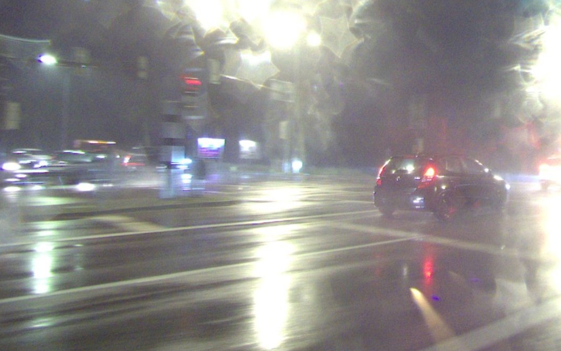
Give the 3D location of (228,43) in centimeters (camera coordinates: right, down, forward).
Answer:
(-140, -353, 1472)

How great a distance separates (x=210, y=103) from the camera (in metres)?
50.8

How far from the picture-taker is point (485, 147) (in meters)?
10.7

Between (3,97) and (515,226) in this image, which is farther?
(3,97)

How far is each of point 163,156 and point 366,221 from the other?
6.60 metres

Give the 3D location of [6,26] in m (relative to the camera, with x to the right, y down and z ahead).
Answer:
(-11.68, -6.25, 24.41)

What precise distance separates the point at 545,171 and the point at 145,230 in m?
16.3

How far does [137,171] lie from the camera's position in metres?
22.5

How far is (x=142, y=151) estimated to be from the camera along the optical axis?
74.6 feet

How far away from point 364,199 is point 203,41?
667cm

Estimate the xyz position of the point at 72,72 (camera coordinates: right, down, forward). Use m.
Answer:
(-9.93, -4.82, 27.04)

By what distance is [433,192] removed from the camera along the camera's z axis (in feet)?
35.5

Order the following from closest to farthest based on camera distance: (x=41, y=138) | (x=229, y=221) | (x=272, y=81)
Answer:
(x=229, y=221) → (x=272, y=81) → (x=41, y=138)

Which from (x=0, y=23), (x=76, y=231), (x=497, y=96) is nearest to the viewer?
(x=76, y=231)

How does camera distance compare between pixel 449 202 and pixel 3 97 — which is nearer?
pixel 449 202

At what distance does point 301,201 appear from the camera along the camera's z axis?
14438mm

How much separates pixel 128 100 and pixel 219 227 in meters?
53.6

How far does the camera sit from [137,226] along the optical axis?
9872mm

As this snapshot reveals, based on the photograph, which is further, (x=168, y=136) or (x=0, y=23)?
(x=0, y=23)

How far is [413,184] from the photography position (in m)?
10.4

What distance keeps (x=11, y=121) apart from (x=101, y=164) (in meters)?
6.08

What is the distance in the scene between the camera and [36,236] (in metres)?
8.80

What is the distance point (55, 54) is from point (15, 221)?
16918 mm
